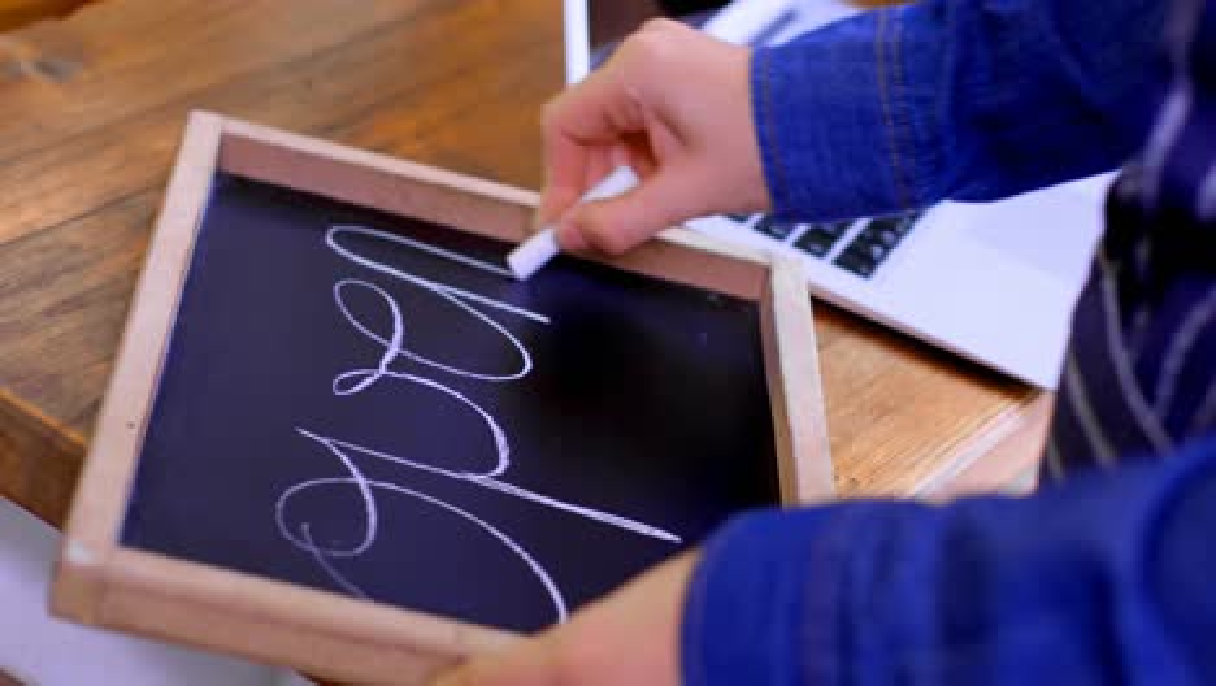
**Question:** The laptop keyboard is how far from the camera?
**Answer:** I'd estimate 109.3 centimeters.

**Question:** Give me the range from the camera to the spot at <518, 518>.
**Answer:** About 80.5 centimeters.

**Question:** From the laptop keyboard located at <840, 240>, how far is the piece of white chalk located at <546, 235>?
**Answer:** Looks like 21.6 centimeters.

